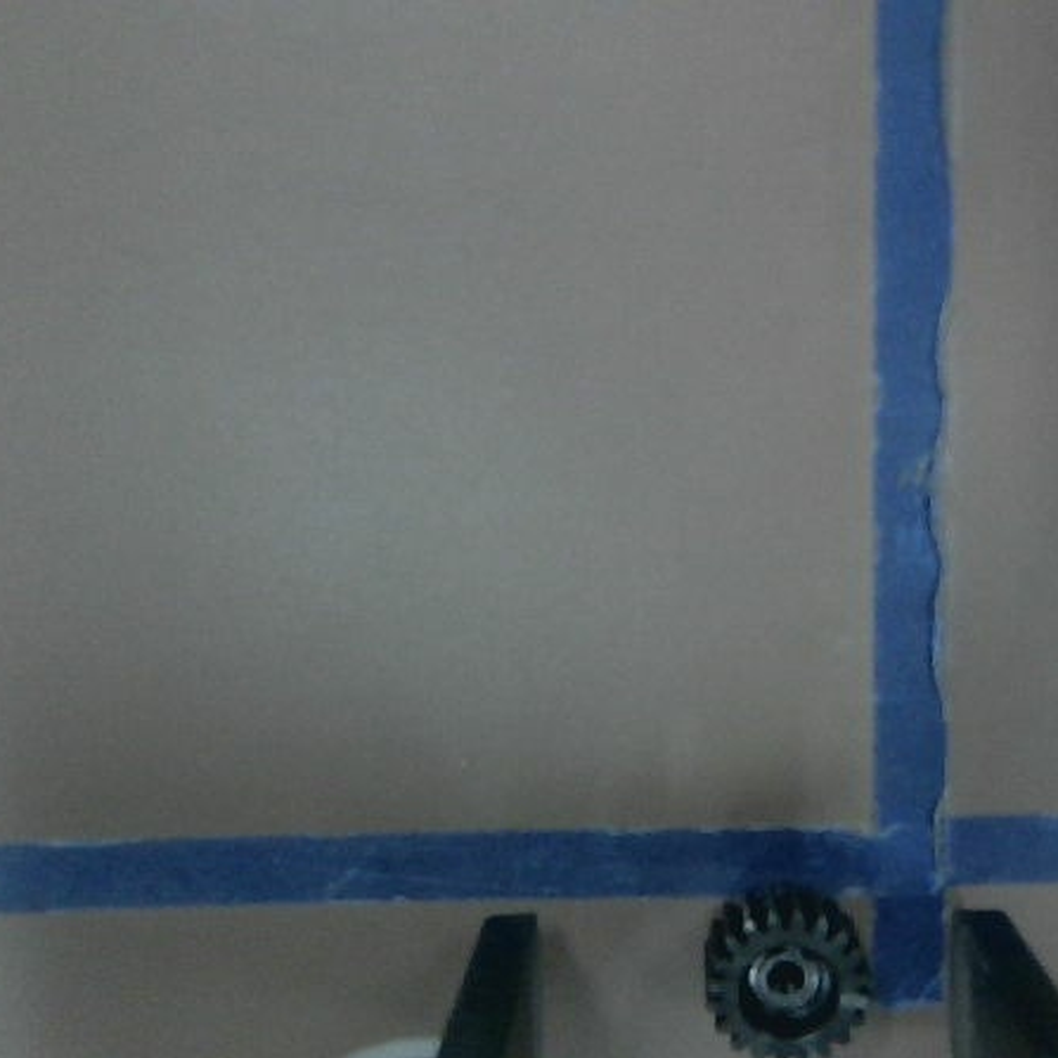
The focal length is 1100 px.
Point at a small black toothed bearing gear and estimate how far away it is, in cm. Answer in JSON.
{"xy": [784, 959], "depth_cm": 14.6}
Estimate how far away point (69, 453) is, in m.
0.147
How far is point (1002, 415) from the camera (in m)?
0.144
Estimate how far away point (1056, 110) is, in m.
0.139
